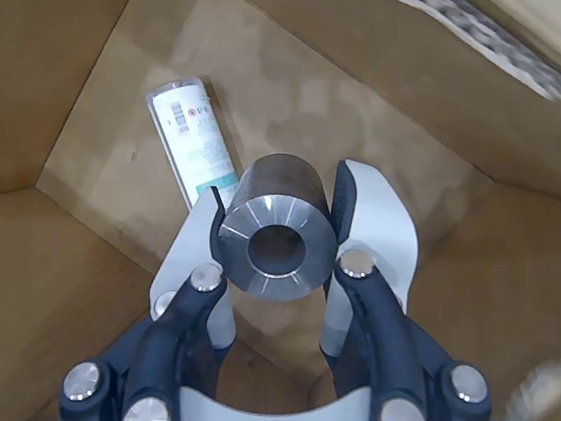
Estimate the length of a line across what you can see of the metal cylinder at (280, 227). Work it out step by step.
Real size ~ 3.4 cm
Endpoints: (219, 243), (328, 215)
Size in the image = sqrt((328 - 219)**2 + (243 - 215)**2) = 113 px
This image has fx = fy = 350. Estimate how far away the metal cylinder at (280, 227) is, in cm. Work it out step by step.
Depth = focal length * real size / size in the image = 350 * 3.4 / 113 = 10.5 cm
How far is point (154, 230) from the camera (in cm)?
27.1
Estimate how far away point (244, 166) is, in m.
0.255
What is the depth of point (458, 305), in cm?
18.2
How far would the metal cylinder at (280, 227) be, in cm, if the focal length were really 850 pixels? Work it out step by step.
Depth = focal length * real size / size in the image = 850 * 3.4 / 113 = 25.6 cm
